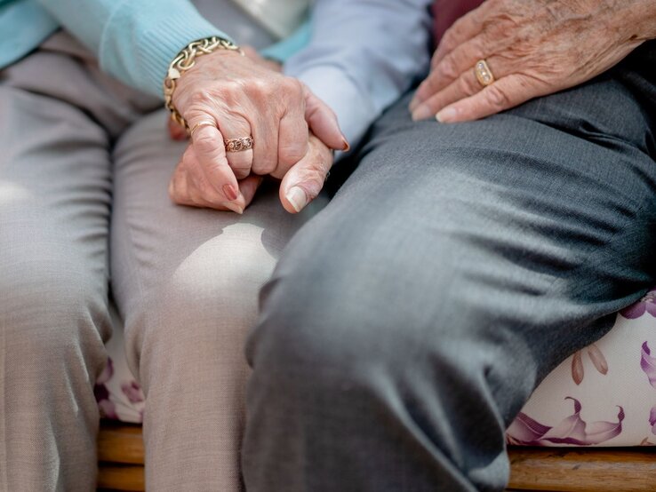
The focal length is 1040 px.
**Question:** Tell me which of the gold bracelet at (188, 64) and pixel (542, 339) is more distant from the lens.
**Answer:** The gold bracelet at (188, 64).

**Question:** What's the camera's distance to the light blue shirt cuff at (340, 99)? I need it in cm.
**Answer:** About 76.5 centimetres.

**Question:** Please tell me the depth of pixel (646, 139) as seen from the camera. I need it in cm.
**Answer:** About 70.3 centimetres.

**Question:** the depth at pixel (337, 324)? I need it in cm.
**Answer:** About 55.6 centimetres.

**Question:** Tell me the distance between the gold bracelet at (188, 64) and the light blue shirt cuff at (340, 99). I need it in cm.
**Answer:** About 11.5 centimetres.

